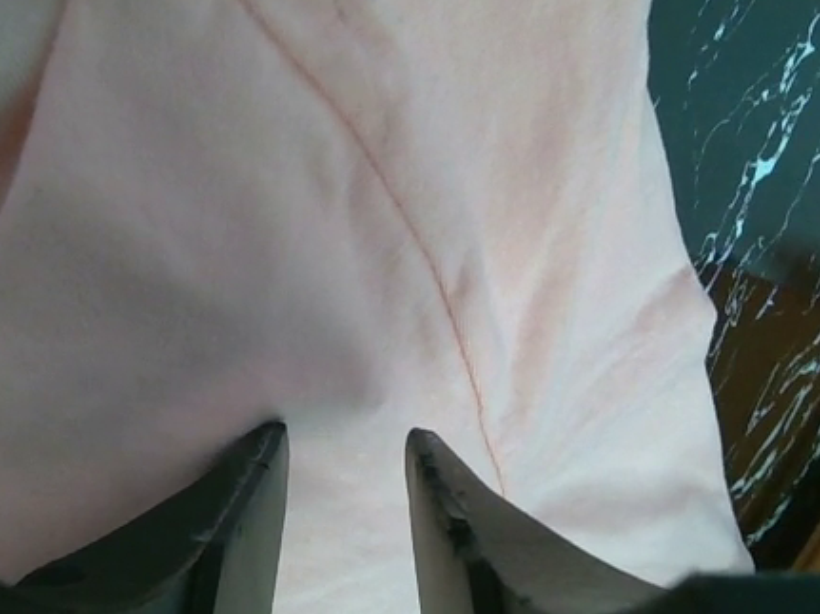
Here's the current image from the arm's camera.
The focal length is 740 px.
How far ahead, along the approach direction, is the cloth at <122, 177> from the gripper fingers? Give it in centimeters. About 0.7 cm.
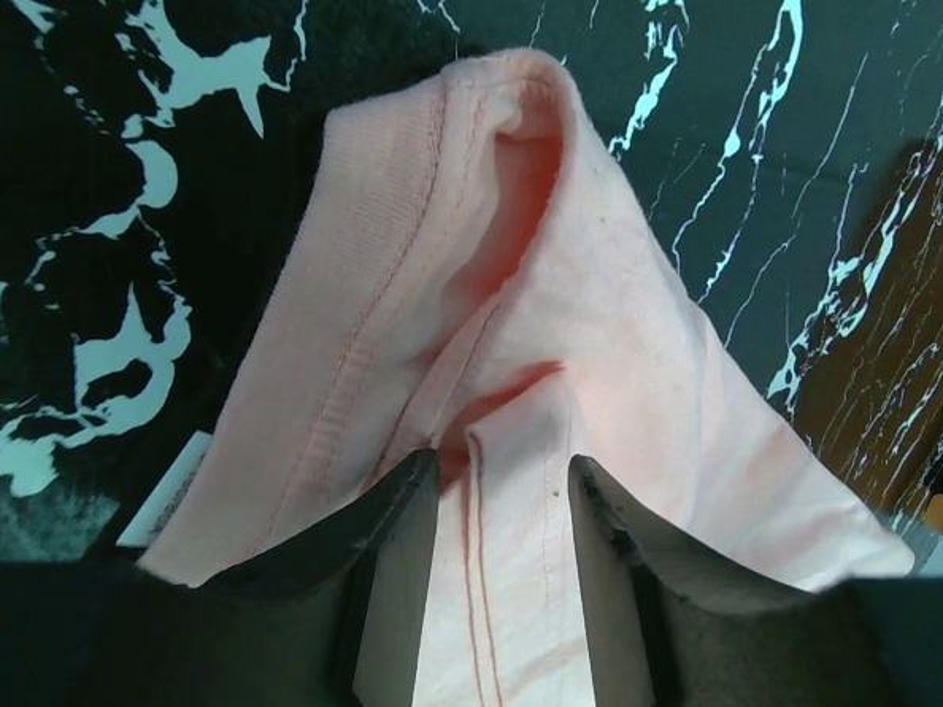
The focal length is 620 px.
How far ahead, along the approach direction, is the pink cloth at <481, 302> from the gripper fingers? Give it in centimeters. About 2.2 cm.
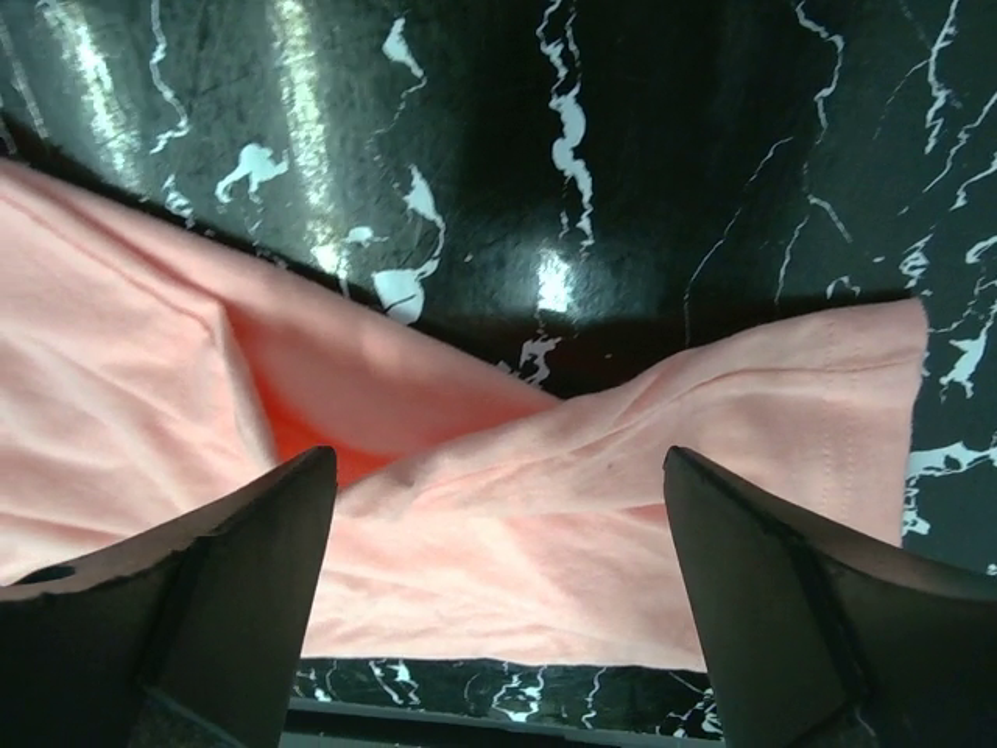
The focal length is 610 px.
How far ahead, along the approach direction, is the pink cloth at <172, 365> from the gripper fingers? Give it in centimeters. About 3.6 cm.
